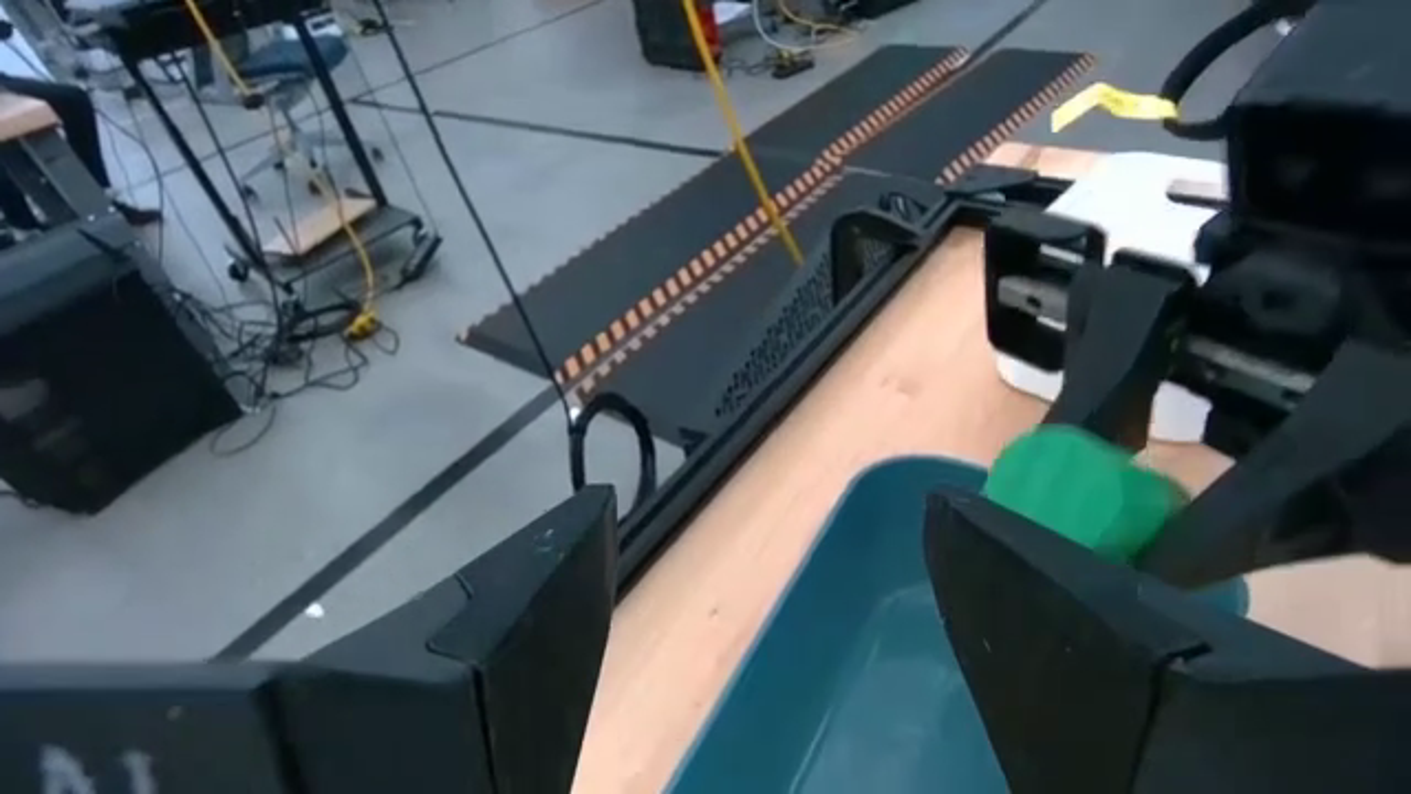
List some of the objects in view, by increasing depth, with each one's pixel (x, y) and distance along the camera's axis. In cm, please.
- teal plastic bin: [854, 682], 31.2 cm
- black floor mat: [653, 312], 204.0 cm
- office chair: [281, 69], 236.2 cm

